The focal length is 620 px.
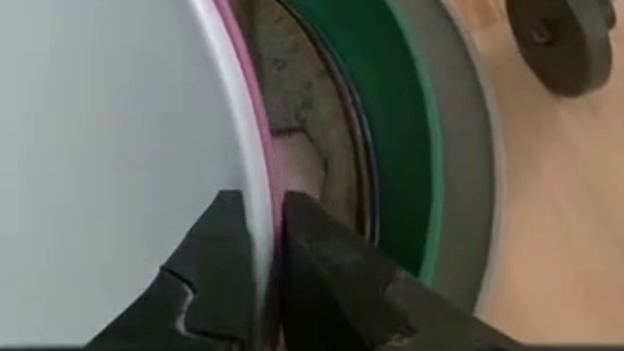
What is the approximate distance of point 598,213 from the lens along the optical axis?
198 mm

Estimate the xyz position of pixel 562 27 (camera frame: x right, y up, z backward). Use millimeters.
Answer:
(72, 43, -187)

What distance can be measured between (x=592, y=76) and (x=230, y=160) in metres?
0.12

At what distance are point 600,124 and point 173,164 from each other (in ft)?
0.49

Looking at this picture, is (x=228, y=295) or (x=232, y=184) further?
(x=232, y=184)

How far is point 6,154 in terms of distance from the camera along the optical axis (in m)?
0.13

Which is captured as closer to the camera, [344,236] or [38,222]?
[344,236]

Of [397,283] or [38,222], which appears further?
[38,222]

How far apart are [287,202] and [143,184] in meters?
0.03

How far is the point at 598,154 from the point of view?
0.670 ft

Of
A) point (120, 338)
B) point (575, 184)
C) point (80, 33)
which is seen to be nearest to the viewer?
point (120, 338)

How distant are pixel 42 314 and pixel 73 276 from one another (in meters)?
0.01

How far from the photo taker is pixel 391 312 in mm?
68

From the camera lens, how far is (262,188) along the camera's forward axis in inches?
3.68

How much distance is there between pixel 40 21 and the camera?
0.12m

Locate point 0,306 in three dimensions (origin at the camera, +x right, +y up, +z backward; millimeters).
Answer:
(-71, -30, -135)

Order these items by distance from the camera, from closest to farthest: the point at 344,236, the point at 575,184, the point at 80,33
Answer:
the point at 344,236 < the point at 80,33 < the point at 575,184

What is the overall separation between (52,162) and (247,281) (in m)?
0.07

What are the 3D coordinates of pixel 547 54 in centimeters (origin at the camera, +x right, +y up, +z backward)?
(7.2, 3.8, -19.9)

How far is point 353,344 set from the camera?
6.6 cm

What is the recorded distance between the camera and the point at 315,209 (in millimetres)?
99

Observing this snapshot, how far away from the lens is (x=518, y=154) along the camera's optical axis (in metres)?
0.21

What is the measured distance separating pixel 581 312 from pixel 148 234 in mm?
131
